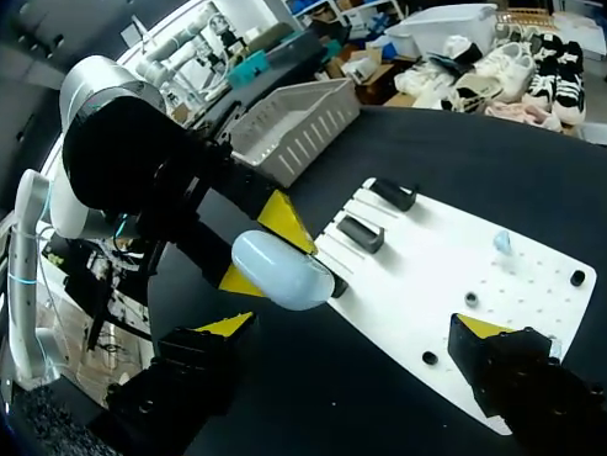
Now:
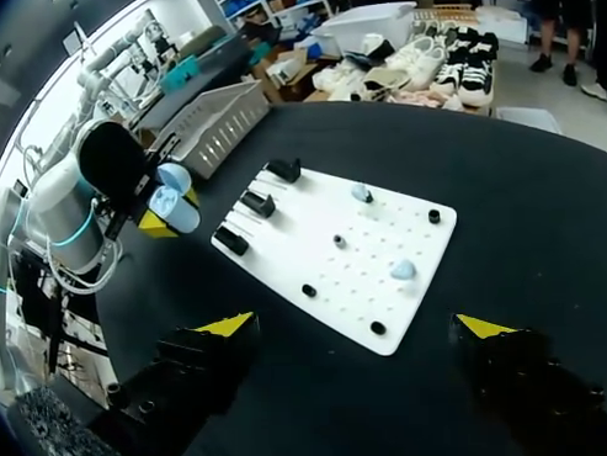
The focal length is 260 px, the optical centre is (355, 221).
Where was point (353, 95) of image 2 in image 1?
[445, 102]
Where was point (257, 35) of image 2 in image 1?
[326, 33]
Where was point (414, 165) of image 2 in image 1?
[549, 206]
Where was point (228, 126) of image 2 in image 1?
[313, 128]
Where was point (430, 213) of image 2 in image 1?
[574, 274]
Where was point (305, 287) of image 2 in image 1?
[427, 355]
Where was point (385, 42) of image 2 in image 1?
[473, 46]
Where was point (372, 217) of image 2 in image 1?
[508, 270]
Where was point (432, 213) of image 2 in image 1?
[577, 274]
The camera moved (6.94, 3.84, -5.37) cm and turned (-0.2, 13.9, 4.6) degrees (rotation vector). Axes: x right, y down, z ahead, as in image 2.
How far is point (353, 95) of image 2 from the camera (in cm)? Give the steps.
Match in image 1: (445, 102)
Lens distortion: too large to triangulate
Depth by eye ≈ 77.3 cm
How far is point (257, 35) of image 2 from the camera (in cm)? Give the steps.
Match in image 1: (326, 33)
Lens distortion: too large to triangulate
Depth by eye ≈ 295.6 cm
